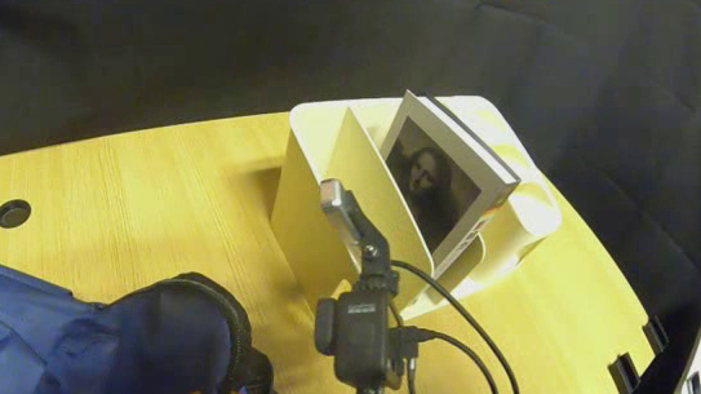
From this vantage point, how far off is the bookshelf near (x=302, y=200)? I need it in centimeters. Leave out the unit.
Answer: 46.6
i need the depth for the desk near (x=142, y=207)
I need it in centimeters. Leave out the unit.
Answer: 52.3
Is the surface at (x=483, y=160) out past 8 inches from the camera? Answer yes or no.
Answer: yes
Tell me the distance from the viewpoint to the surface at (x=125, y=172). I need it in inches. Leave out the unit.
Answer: 21.9
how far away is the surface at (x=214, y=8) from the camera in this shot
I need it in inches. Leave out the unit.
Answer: 18.8
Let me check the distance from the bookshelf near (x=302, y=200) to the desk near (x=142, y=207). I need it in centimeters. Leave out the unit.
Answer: 24.1
